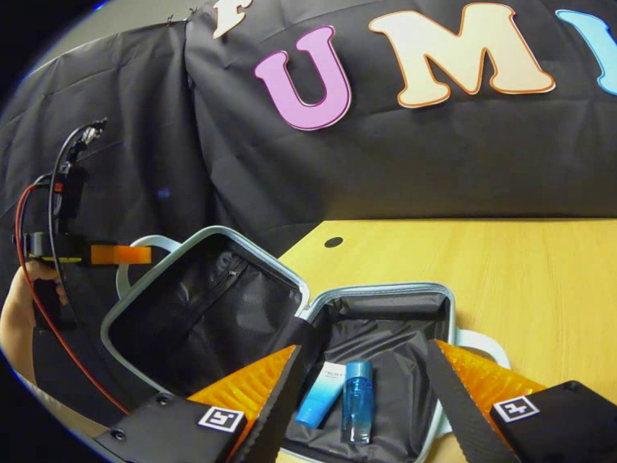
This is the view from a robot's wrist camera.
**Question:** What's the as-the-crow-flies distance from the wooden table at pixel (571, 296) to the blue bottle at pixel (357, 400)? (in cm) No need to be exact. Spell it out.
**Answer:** Thirty-nine centimetres

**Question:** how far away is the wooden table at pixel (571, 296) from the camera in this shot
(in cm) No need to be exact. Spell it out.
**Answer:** Twenty-five centimetres

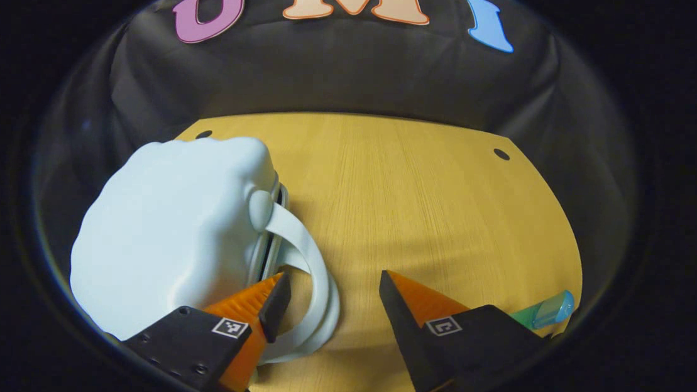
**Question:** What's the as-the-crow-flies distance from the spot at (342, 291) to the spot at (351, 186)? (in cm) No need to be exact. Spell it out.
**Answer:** Nineteen centimetres

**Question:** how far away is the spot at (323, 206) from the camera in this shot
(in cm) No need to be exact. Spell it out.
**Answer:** Thirty centimetres

